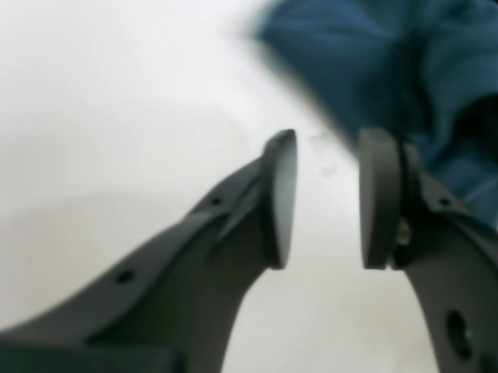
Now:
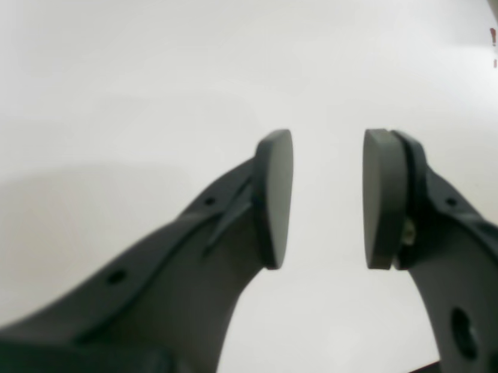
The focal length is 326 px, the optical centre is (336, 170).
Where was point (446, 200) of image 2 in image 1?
on the gripper
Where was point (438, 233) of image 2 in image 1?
on the gripper
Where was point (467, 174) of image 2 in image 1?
[337, 291]
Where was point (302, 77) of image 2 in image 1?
[103, 241]
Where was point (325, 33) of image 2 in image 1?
[123, 182]
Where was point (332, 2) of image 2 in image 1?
[125, 145]
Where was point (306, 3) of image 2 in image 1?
[89, 153]
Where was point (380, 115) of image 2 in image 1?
hidden
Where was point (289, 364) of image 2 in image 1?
out of view
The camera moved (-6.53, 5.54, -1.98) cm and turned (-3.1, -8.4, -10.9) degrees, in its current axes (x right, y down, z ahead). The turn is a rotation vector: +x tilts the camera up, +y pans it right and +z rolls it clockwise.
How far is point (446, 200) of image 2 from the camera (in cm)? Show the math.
Same point in image 1: it moves with the camera, so can't triangulate
Depth ≈ 8.6 cm
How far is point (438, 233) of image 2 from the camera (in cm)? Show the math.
Same point in image 1: it moves with the camera, so can't triangulate
Depth ≈ 8.1 cm
